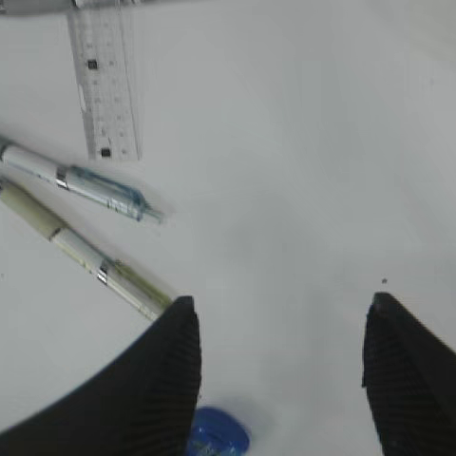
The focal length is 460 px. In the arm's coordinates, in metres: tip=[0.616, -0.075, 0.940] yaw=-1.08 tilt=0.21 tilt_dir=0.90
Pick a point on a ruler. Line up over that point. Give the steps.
Ruler: at (97, 28)
Spot straight below the gripper: (296, 194)
Gap right in the picture ≈ -0.109 m
Gap up in the picture ≈ 0.089 m
Picture right, in the arm's axes = (cos(yaw), sin(yaw)) = (cos(-1.08), sin(-1.08)) = (0.471, -0.882)
Picture up, in the arm's axes = (-sin(yaw), cos(yaw)) = (0.882, 0.471)
Move = gap right × picture right + gap up × picture up = -0.109 × (0.471, -0.882) + 0.089 × (0.882, 0.471) = (0.027, 0.138) m
Goal = tip + move = (0.616, -0.075) + (0.027, 0.138) = (0.643, 0.063) m
Length of the move = √(0.027² + 0.138²) = 0.141 m
Already lined up (within 0.02 m)? 0.141 ≥ 0.02, so no
